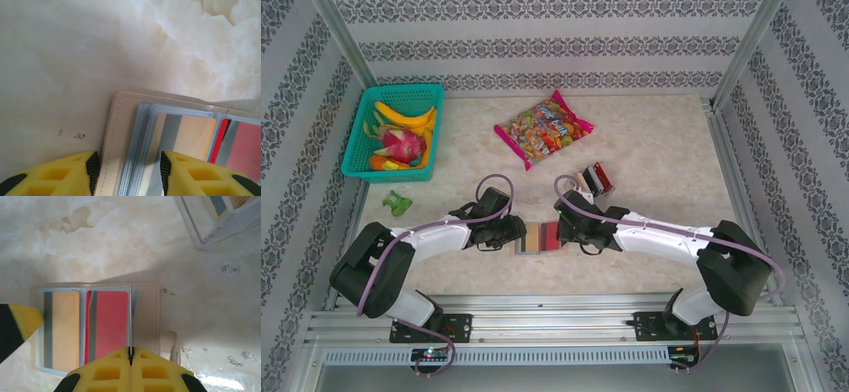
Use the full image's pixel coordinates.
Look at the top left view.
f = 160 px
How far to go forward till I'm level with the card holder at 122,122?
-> 0.8 cm
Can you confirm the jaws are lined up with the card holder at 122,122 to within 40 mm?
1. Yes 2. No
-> 1. Yes
